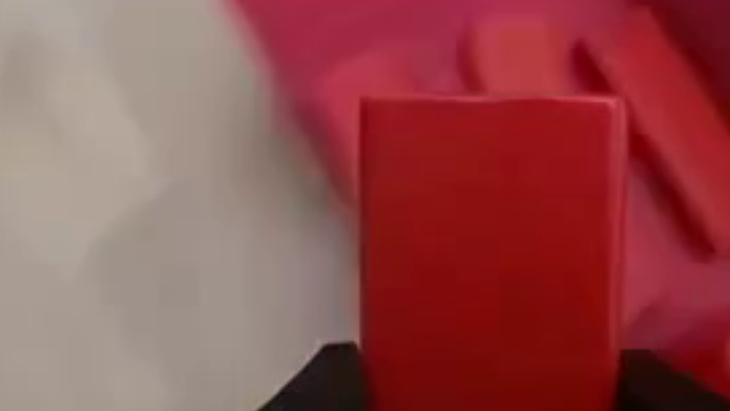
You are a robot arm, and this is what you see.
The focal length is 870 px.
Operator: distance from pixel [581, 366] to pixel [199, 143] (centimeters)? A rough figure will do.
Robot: 19 centimeters
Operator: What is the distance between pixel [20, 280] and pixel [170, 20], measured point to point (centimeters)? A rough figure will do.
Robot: 9 centimeters
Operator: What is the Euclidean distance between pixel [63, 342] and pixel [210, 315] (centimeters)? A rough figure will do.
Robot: 4 centimeters
